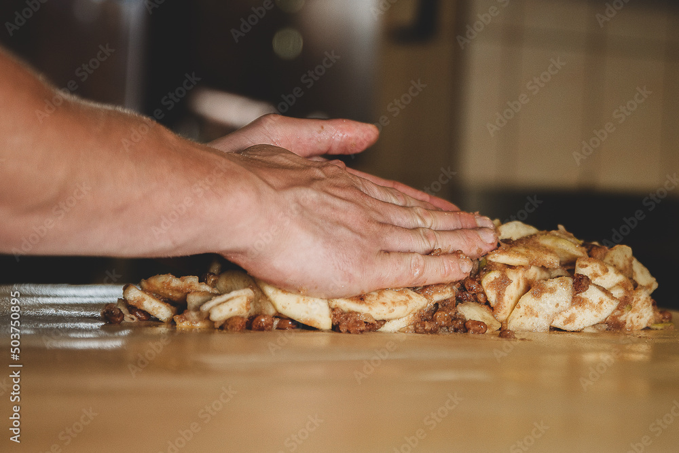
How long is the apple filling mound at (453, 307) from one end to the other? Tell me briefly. It's 380 mm long.
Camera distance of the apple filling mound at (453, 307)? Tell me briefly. Around 582 mm.
